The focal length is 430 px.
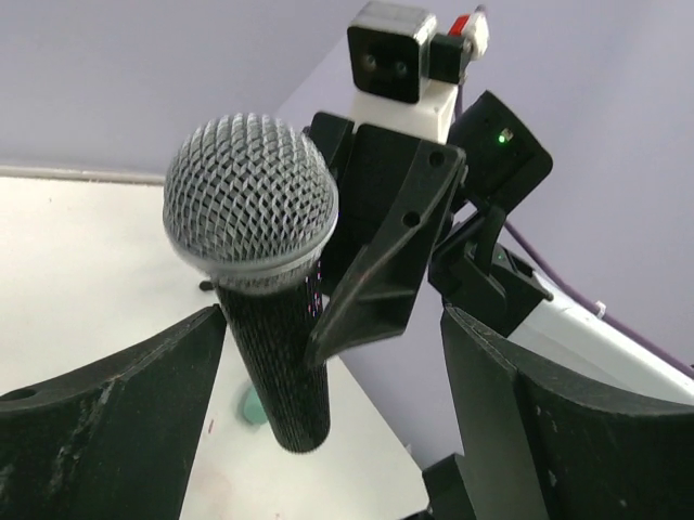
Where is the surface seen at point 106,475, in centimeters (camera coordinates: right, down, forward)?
(-4.6, 3.9, 7.9)

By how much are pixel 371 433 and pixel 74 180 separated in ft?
1.988

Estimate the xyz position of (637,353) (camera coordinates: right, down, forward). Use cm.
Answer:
(21.3, 6.6, 31.2)

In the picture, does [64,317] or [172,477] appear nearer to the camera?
[172,477]

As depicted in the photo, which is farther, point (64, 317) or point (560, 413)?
point (64, 317)

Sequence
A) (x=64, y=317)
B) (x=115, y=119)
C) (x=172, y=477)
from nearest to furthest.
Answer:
(x=172, y=477), (x=64, y=317), (x=115, y=119)

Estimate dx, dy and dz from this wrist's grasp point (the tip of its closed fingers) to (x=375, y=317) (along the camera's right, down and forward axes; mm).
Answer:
(19, 8, 63)

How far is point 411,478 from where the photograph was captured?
2.389 ft

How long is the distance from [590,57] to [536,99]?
0.088 meters

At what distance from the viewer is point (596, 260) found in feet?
2.145

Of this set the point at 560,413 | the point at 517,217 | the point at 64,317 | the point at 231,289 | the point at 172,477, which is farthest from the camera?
the point at 517,217

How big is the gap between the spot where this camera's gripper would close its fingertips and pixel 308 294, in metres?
0.013

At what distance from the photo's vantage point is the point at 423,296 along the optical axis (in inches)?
30.16

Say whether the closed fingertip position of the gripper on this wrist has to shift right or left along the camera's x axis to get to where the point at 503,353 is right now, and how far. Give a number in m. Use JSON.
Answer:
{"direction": "right", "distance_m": 0.043}

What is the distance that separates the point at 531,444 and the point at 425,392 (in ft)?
2.463

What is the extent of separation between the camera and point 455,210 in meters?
0.299

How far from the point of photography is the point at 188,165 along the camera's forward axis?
10.8cm

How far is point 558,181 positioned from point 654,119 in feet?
0.480

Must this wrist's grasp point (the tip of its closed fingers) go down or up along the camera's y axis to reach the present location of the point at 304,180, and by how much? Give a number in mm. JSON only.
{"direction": "up", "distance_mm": 41}

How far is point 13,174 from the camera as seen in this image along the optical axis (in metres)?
0.529

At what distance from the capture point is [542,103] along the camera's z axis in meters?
0.649

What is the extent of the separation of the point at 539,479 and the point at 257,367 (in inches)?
4.94

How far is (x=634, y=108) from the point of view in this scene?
607 millimetres

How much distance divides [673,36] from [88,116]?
2.621ft

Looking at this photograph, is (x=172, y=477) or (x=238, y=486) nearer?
(x=172, y=477)

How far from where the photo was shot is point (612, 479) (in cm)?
5.7

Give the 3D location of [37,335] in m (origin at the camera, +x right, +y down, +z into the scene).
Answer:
(-0.316, 0.071, 0.424)
